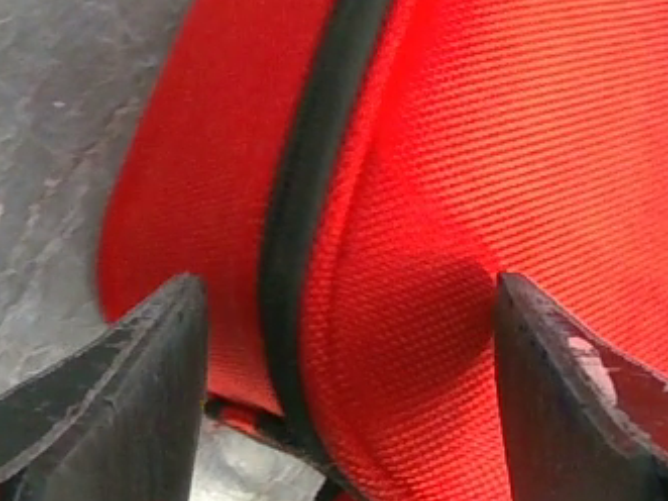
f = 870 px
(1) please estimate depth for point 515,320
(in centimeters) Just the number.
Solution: 12.0
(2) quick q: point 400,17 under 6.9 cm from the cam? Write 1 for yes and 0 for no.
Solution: 0
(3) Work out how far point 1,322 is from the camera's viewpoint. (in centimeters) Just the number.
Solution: 20.3
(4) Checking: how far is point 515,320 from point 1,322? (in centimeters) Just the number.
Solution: 13.1
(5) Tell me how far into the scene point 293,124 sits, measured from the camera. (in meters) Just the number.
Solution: 0.147
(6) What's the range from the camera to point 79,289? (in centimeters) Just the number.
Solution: 21.3
